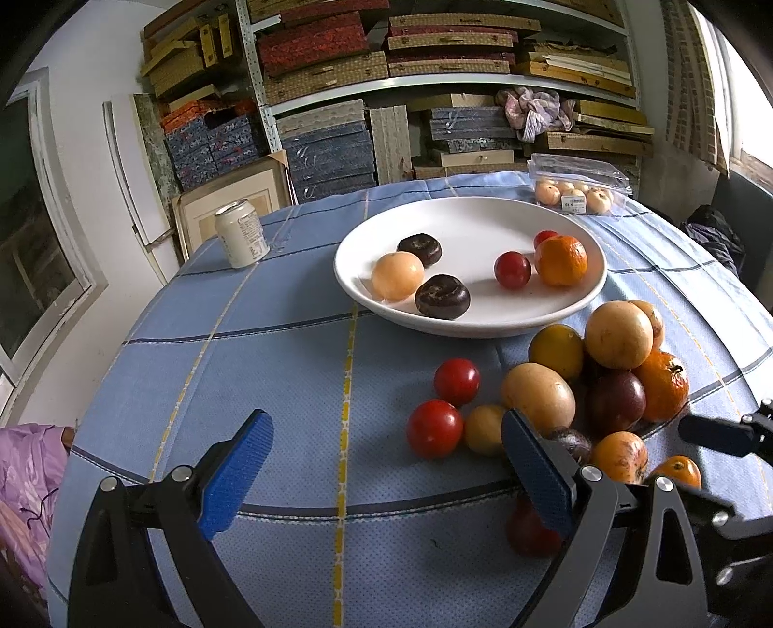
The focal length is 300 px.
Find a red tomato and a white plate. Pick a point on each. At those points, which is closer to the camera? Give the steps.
Red tomato: pixel (435, 427), depth: about 13.8 cm
White plate: pixel (463, 329), depth: about 17.4 cm
Compare the depths: 13.8 < 17.4
Closer: red tomato
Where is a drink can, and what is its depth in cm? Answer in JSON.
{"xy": [241, 235], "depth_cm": 35.2}
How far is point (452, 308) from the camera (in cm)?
20.5
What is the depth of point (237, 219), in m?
0.339
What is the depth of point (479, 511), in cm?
12.3
